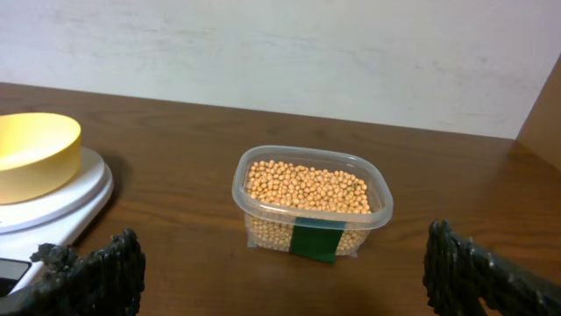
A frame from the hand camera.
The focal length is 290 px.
How far should I advance the hand so its fingertips are level with the white scale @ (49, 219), in meters? Format: JSON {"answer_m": 0.144}
Please find the distance between the pale yellow bowl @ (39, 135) and the gripper's fingertips. Answer in meters. Format: JSON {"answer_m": 0.361}
What is the lateral distance, with direction, from the gripper tips to the white scale, in meters? Format: JSON Count right as positive. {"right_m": -0.216}
